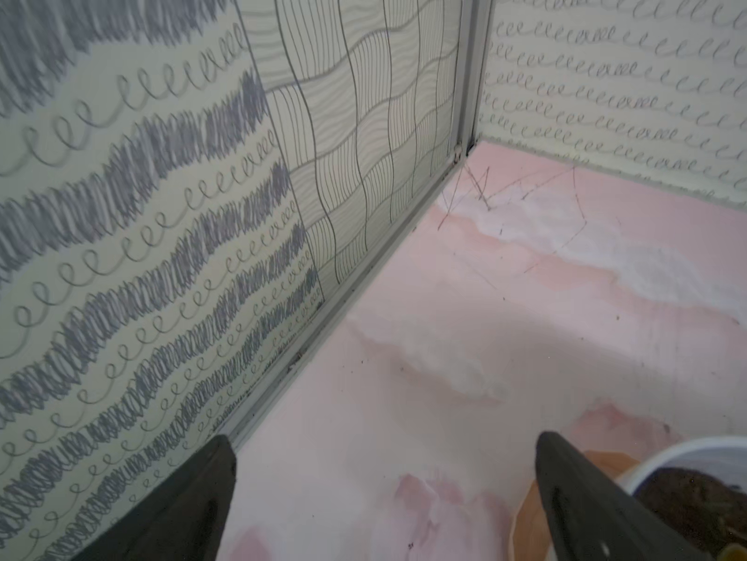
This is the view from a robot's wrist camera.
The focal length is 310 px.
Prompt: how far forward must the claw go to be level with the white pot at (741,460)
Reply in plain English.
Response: The remaining forward travel before the fingers are even with the white pot at (741,460) is 1.6 centimetres.

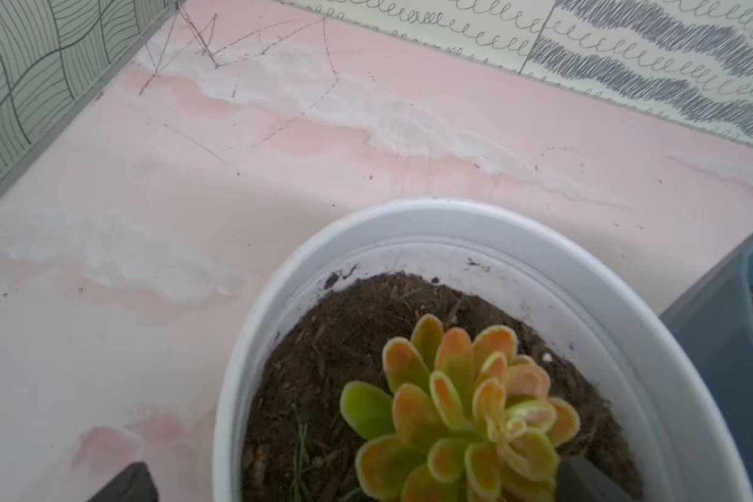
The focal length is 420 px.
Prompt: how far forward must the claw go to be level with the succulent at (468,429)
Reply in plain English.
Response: The remaining forward travel before the fingers are even with the succulent at (468,429) is 0.8 centimetres.

